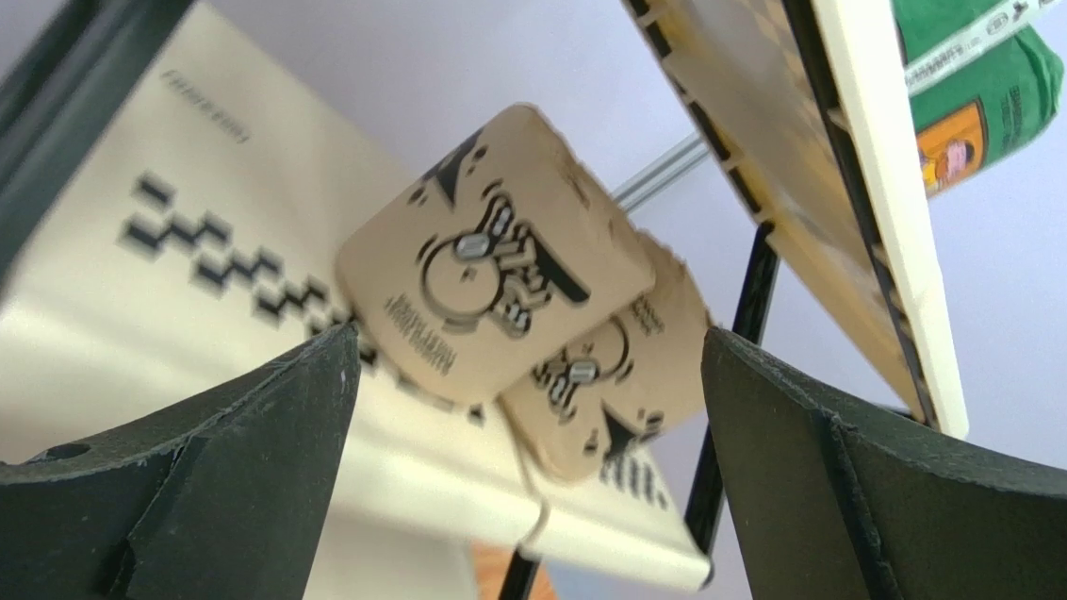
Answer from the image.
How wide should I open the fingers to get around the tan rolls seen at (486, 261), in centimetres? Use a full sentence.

The real width of the tan rolls seen at (486, 261) is roughly 11.9 centimetres.

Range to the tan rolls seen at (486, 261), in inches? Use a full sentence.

The z-distance from the camera to the tan rolls seen at (486, 261) is 10.0 inches.

